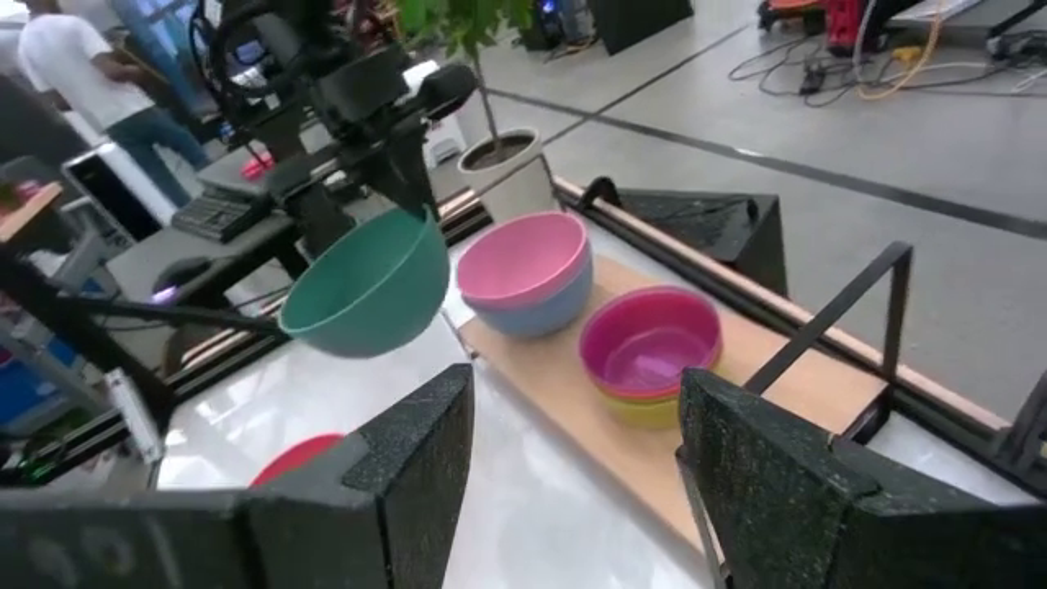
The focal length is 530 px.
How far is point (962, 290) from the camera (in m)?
1.536
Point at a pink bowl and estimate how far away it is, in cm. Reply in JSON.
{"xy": [525, 259], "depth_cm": 61.8}
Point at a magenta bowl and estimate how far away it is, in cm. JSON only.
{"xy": [651, 332], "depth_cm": 49.6}
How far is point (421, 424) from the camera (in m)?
0.078
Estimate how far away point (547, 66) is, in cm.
488.3
